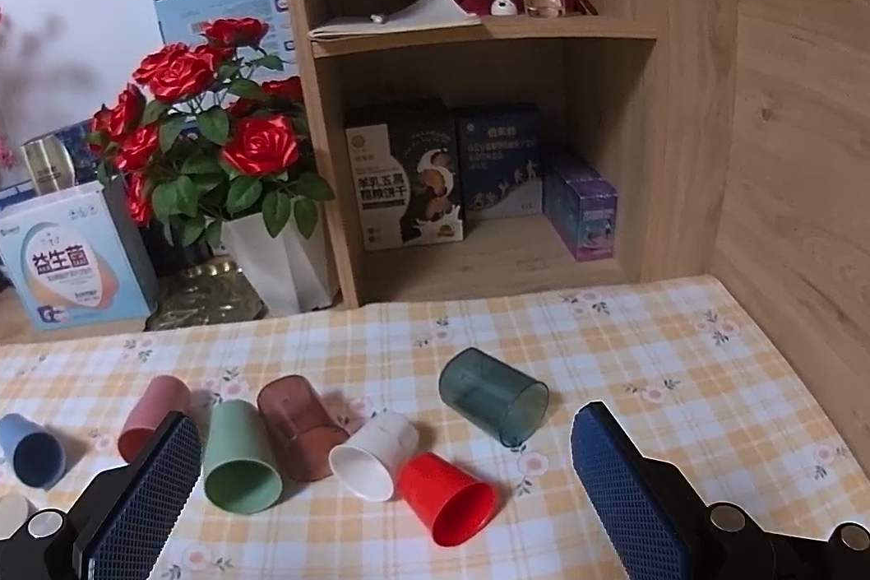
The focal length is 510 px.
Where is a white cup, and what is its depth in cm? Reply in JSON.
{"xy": [376, 460], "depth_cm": 40.5}
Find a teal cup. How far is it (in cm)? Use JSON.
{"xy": [492, 396], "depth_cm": 44.4}
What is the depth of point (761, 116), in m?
0.470
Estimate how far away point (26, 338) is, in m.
0.798
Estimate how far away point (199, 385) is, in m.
0.597
